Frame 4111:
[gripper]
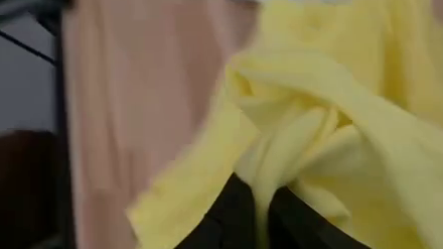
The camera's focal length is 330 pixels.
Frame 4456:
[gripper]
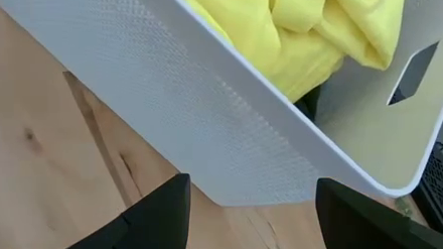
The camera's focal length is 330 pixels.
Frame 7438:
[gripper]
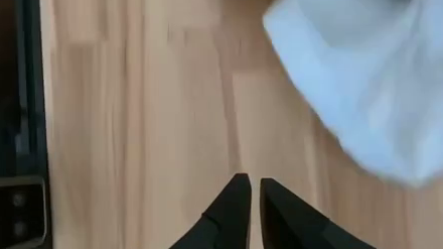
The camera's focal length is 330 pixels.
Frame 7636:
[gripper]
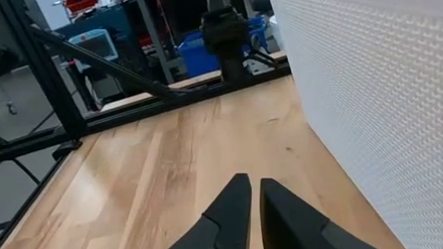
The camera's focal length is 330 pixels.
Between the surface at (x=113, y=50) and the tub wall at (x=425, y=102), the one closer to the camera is the tub wall at (x=425, y=102).
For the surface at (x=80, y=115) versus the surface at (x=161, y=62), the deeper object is the surface at (x=161, y=62).
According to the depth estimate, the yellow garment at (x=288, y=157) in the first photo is 4 inches from the camera.
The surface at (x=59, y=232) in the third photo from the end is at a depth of 11 inches.
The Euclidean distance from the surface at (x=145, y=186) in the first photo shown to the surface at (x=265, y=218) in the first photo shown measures 10 inches.
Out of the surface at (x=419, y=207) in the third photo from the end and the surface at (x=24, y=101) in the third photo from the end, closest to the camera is the surface at (x=24, y=101) in the third photo from the end.
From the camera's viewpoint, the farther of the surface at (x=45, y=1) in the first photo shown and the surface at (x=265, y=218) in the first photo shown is the surface at (x=45, y=1) in the first photo shown.
